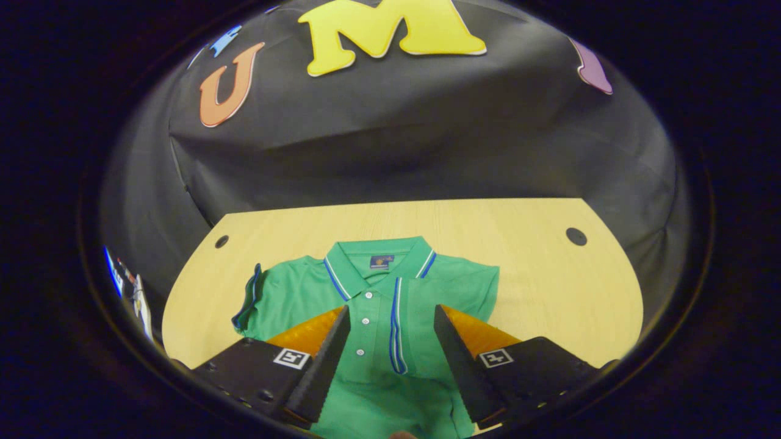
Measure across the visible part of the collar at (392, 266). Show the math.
True size ≈ 15.6 cm
Edges: (328, 272), (432, 263)
Size in pixels = √((432 - 328)² + (272 - 263)²) = 104 px
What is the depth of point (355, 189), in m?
0.469
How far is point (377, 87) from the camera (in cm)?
27.1
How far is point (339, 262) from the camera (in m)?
0.293
